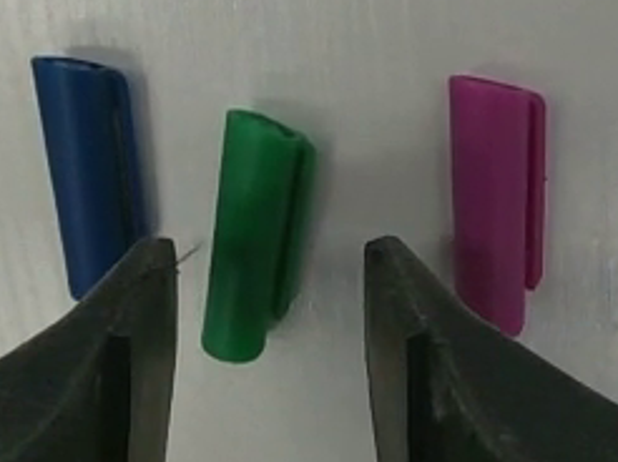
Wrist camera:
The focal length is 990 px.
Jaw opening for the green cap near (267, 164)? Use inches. Somewhere near 0.6 inches.
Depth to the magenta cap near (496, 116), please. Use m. Depth: 0.145 meters.
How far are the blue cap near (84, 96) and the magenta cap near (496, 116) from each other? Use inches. I'd say 2.5 inches.
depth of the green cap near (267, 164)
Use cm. It's 15.4 centimeters away.
